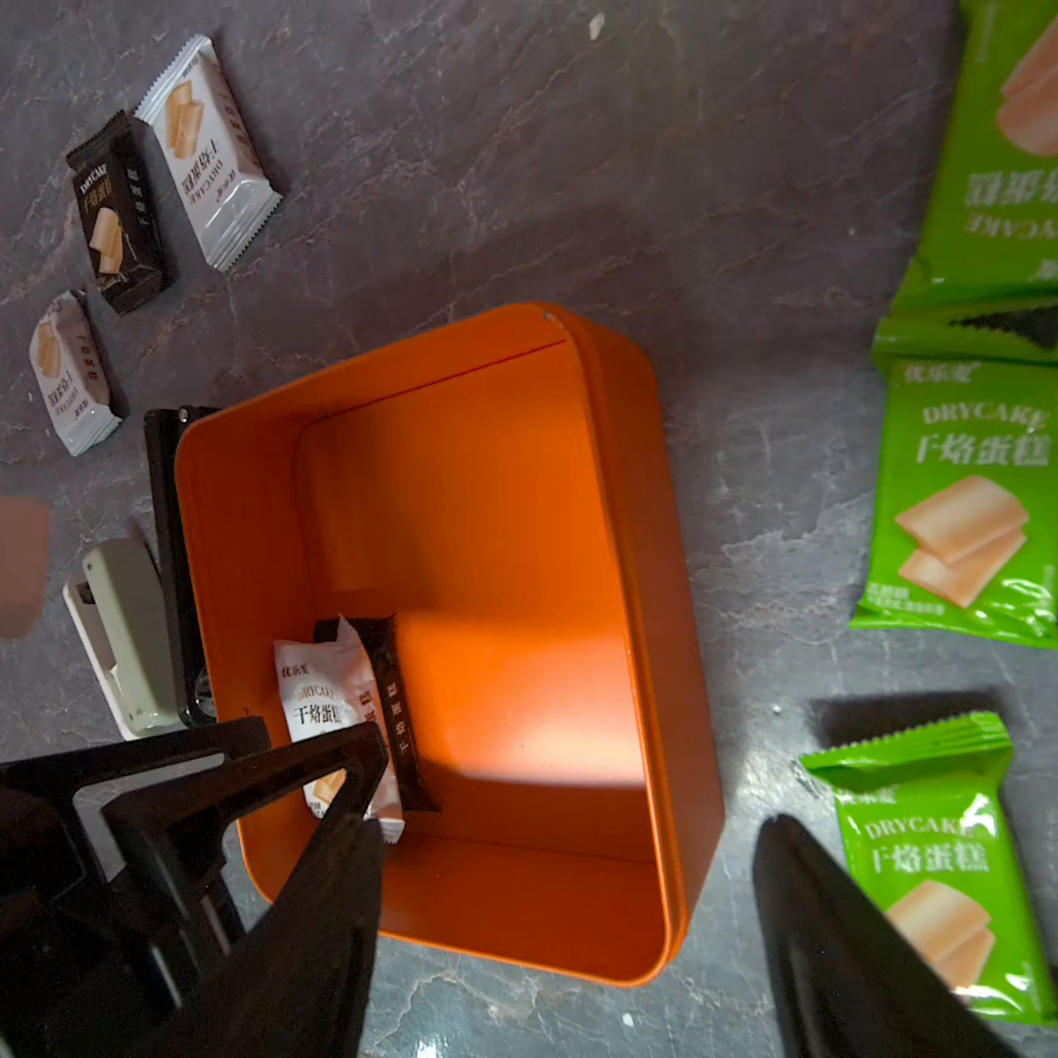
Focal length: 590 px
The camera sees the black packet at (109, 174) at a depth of 31.2 centimetres.
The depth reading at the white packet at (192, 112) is 28.1 centimetres.
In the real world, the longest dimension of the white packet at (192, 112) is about 8.8 centimetres.
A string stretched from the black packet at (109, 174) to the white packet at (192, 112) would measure 7.1 centimetres.
